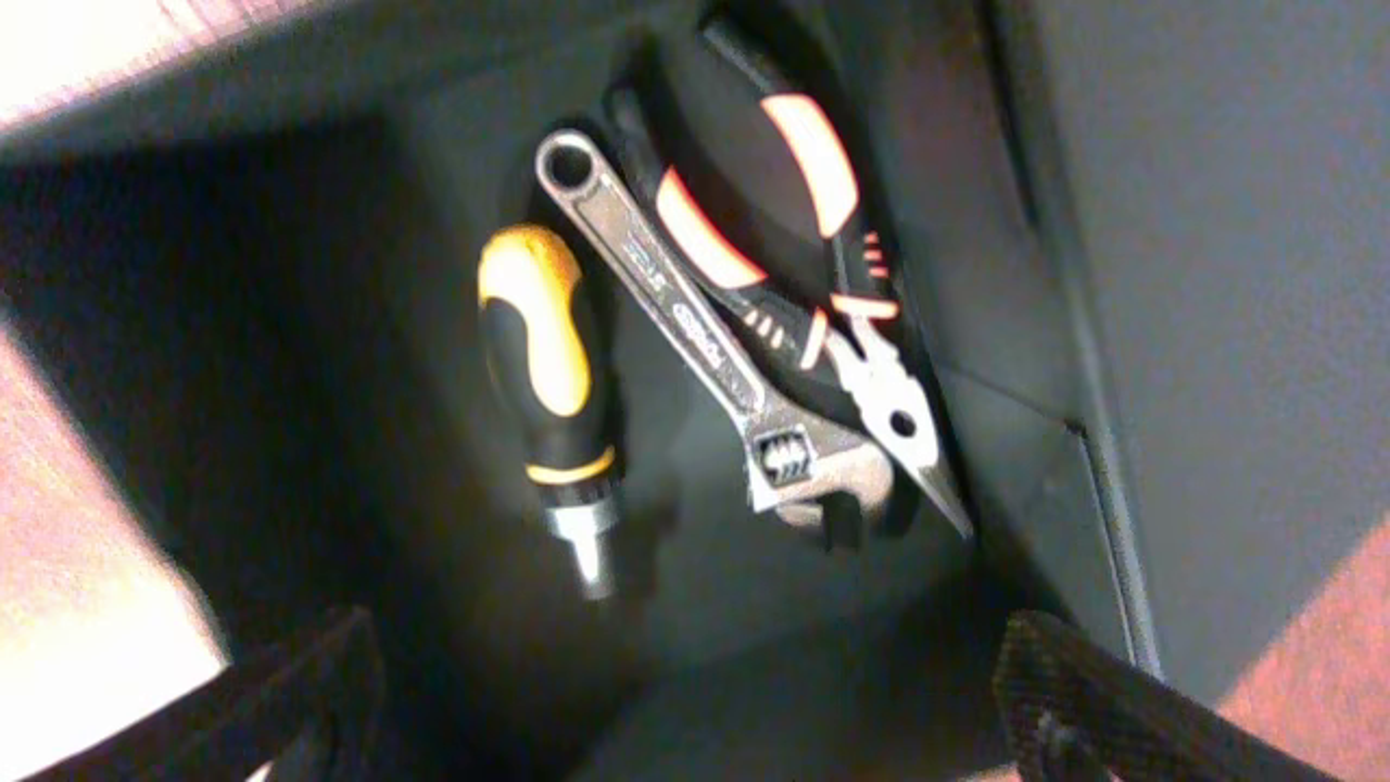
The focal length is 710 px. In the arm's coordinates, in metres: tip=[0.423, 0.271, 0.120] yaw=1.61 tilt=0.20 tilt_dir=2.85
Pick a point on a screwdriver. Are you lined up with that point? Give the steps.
Screwdriver: pixel (537, 316)
Where the gripper would land: (663, 406)
Gap right in the picture ≈ -0.033 m
Gap up in the picture ≈ 0.032 m
Picture right, in the arm's axes = (cos(yaw), sin(yaw)) = (cos(1.61), sin(1.61)) = (-0.039, 0.999)
Picture up, in the arm's axes = (-sin(yaw), cos(yaw)) = (-0.999, -0.039)
Move = gap right × picture right + gap up × picture up = -0.033 × (-0.039, 0.999) + 0.032 × (-0.999, -0.039) = (-0.031, -0.034) m
Goal = tip + move = (0.423, 0.271) + (-0.031, -0.034) = (0.392, 0.237) m
Length of the move = √((-0.031)² + (-0.034)²) = 0.046 m
Lined up (within 0.02 m)? 0.046 ≥ 0.02, so no
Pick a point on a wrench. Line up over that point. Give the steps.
Wrench: pixel (809, 459)
Where the gripper would land: (663, 406)
Gap right in the picture ≈ 0.043 m
Gap up in the picture ≈ -0.014 m
Picture right, in the arm's axes = (cos(yaw), sin(yaw)) = (cos(1.61), sin(1.61)) = (-0.039, 0.999)
Picture up, in the arm's axes = (-sin(yaw), cos(yaw)) = (-0.999, -0.039)
Move = gap right × picture right + gap up × picture up = 0.043 × (-0.039, 0.999) + (-0.014) × (-0.999, -0.039) = (0.012, 0.044) m
Goal = tip + move = (0.423, 0.271) + (0.012, 0.044) = (0.435, 0.315) m
Length of the move = √(0.012² + 0.044²) = 0.046 m
Already lined up (within 0.02 m)? 0.046 ≥ 0.02, so no
